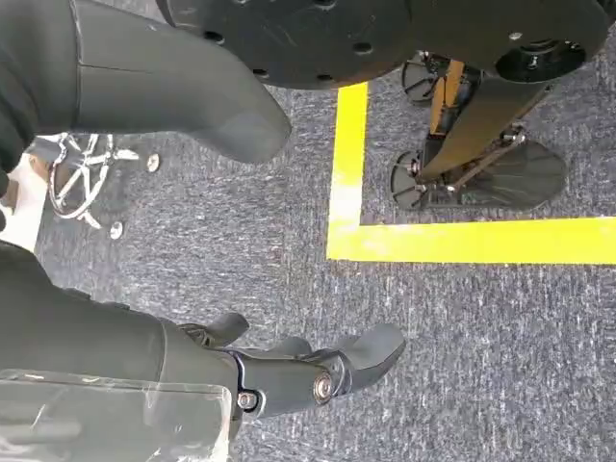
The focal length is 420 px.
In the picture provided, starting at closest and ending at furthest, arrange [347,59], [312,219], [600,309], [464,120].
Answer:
[347,59], [464,120], [600,309], [312,219]

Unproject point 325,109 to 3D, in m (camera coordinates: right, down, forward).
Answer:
(0.033, -0.235, 0.808)

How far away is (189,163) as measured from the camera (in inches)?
39.00

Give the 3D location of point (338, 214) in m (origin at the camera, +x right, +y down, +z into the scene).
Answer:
(0.053, -0.030, 0.748)

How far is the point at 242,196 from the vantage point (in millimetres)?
884

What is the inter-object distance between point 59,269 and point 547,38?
4.335 feet

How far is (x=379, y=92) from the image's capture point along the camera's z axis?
2.459 ft

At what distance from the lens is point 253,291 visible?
0.825 metres

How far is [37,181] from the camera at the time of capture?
1.307 meters

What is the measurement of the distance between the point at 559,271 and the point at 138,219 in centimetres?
91.5

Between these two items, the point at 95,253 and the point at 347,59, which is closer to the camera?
the point at 347,59

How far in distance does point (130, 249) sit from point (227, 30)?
0.985 metres

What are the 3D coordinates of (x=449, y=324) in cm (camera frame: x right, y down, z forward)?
(20.6, 13.8, 61.7)

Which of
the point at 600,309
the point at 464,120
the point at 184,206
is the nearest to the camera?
the point at 464,120

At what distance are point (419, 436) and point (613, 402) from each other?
0.248 m

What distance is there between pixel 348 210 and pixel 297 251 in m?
0.126

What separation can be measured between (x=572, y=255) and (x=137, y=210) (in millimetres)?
939

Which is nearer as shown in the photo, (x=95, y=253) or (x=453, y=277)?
(x=453, y=277)

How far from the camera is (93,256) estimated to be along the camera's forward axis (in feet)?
3.686

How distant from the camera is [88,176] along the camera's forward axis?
3.709 ft

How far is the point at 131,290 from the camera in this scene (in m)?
1.024

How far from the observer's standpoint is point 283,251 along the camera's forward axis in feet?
2.632
